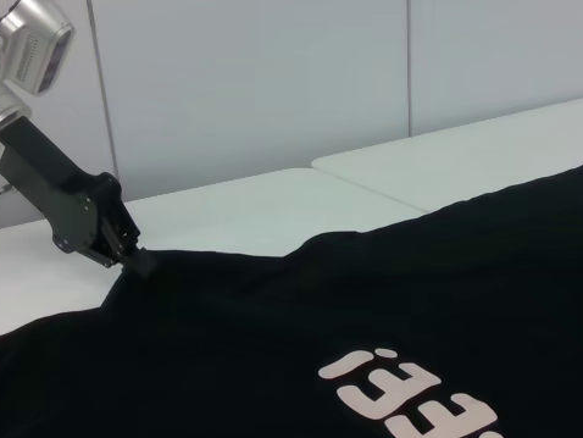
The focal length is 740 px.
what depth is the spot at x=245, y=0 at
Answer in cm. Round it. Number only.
84
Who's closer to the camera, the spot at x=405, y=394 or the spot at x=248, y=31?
spot at x=405, y=394
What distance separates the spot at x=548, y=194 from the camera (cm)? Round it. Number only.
70
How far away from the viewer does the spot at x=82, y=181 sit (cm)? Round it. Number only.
57
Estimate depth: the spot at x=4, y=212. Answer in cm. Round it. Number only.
80
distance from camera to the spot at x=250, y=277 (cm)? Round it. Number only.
56
